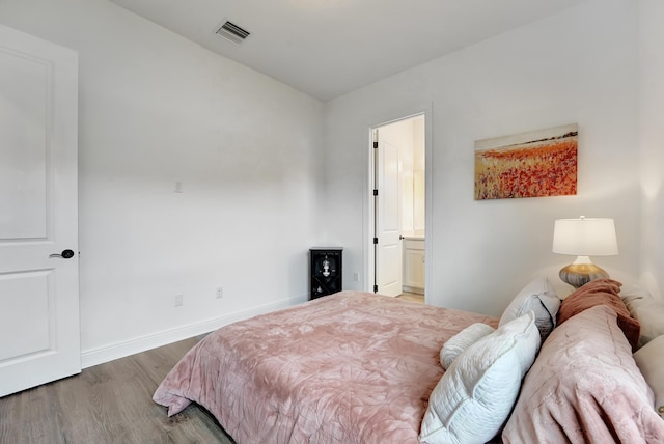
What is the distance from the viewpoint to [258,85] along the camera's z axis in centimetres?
352

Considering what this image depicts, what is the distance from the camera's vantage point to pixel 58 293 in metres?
2.10

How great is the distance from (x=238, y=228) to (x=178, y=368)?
5.79 ft

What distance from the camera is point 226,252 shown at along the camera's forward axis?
3.22m

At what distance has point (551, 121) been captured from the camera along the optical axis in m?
2.49

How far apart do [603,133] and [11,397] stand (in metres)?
4.45

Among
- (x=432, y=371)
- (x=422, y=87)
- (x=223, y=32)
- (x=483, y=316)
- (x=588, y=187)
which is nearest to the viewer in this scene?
(x=432, y=371)

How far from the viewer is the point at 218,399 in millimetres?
1489

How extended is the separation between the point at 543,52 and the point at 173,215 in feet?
11.6

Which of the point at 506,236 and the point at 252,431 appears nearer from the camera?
the point at 252,431

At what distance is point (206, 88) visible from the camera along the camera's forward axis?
3059 millimetres

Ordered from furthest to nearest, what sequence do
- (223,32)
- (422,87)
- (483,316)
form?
(422,87), (223,32), (483,316)

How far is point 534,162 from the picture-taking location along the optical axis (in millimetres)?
2547

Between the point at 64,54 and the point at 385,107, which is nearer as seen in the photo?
the point at 64,54

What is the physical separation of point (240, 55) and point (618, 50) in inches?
128

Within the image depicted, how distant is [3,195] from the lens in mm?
1935

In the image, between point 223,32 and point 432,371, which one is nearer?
point 432,371

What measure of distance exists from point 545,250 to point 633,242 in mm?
530

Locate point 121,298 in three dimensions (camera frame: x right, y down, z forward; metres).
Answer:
(-1.75, 0.64, 2.52)

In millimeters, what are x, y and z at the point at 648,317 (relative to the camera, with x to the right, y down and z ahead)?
(1287, 390, 1226)

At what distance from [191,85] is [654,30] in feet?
11.5

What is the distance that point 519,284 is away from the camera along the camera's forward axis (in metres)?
2.65

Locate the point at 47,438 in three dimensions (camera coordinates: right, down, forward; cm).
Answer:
(-147, 112, 156)
